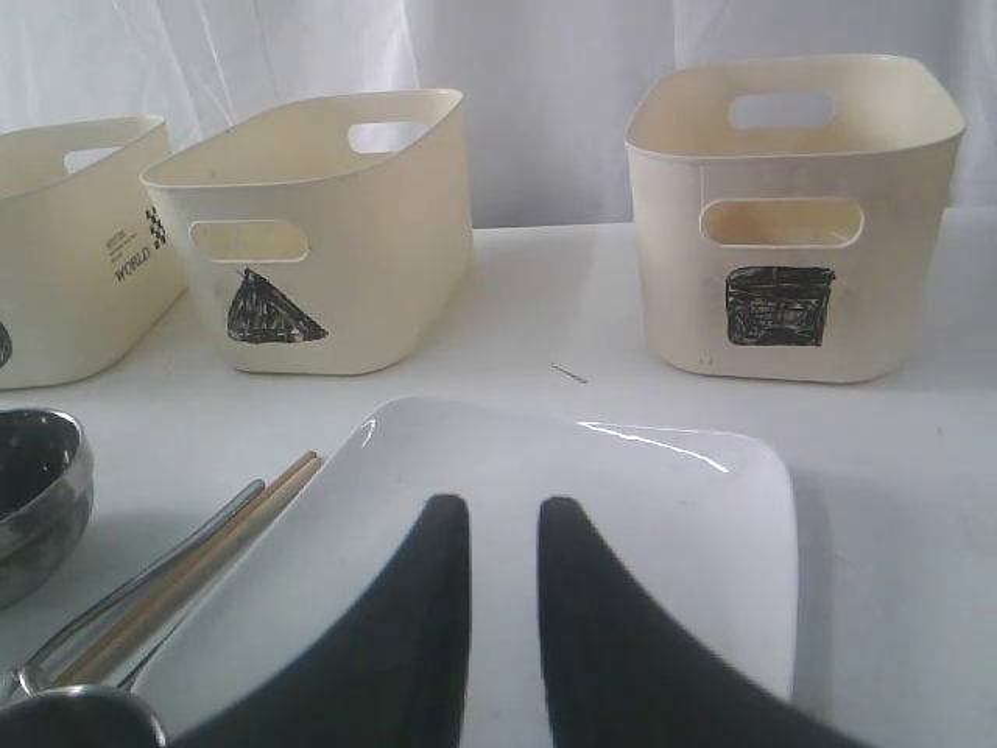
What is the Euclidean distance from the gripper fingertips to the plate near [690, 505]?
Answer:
11.8 in
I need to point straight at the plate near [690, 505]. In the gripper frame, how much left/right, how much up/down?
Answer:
4.0 in to the right, 5.7 in down
